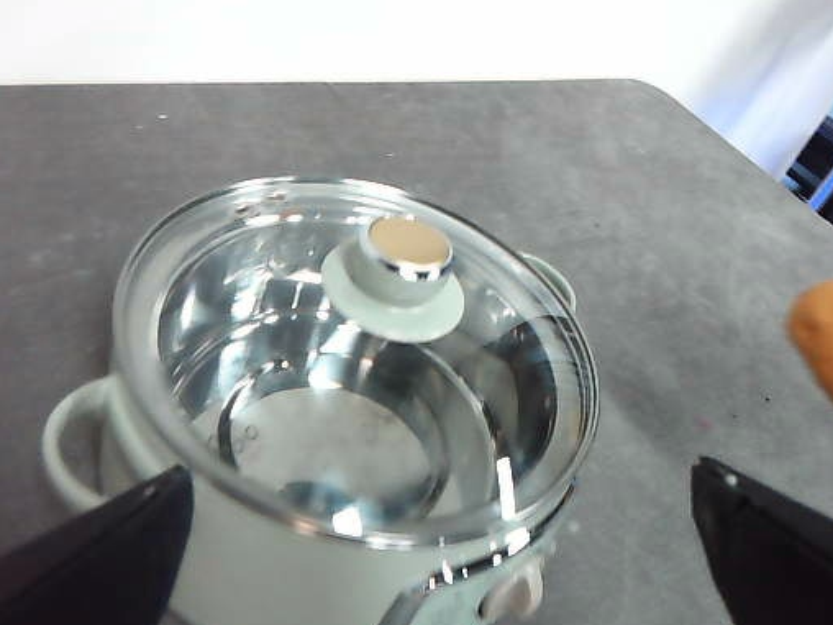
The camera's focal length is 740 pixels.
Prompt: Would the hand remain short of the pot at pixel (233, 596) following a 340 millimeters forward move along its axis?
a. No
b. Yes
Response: a

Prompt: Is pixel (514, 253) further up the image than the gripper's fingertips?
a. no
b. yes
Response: b

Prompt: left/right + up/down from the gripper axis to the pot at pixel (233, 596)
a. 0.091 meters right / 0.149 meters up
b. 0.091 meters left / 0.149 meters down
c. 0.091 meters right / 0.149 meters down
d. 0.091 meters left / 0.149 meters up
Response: b

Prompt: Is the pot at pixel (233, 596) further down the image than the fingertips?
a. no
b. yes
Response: b

